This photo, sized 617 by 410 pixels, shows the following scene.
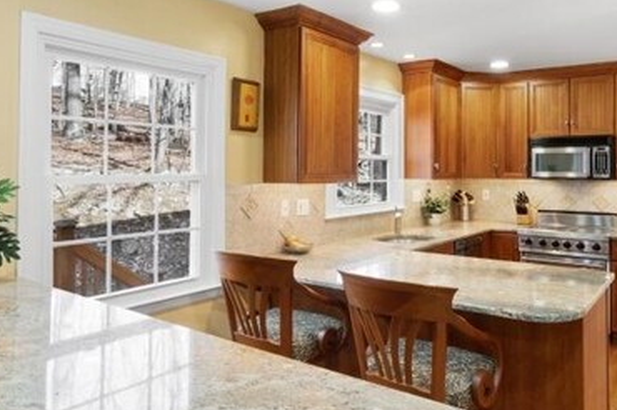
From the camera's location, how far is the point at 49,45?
7.89 ft

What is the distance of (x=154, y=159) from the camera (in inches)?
115

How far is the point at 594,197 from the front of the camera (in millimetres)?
4620

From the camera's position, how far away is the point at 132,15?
2.62 meters

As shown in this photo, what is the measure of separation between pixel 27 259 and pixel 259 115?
144cm

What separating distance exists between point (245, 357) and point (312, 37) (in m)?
2.28

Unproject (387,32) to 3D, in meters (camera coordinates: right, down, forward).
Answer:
(0.56, -1.22, 3.50)

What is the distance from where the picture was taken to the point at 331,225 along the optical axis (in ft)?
12.8

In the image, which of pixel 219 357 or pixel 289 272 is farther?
pixel 289 272

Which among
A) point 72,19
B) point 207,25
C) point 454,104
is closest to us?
point 72,19

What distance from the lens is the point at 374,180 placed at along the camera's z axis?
4530 mm

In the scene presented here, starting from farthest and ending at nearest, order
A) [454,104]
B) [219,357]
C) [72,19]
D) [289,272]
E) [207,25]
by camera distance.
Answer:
[454,104] > [207,25] > [72,19] > [289,272] > [219,357]

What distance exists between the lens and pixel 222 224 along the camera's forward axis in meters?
3.10

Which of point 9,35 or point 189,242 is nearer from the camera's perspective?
point 9,35

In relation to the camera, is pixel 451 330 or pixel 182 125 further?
pixel 182 125

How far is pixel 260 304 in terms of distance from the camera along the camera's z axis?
215 cm

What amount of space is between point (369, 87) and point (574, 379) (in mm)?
2804

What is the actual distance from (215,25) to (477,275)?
2002 mm

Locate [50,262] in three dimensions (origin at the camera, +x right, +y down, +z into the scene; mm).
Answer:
(-1106, 239, 2470)

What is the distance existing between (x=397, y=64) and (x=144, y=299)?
2.90 meters

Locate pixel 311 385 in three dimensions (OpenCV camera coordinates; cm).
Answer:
(1, 39, 118)

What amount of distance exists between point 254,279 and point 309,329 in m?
0.45

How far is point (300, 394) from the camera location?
1141mm
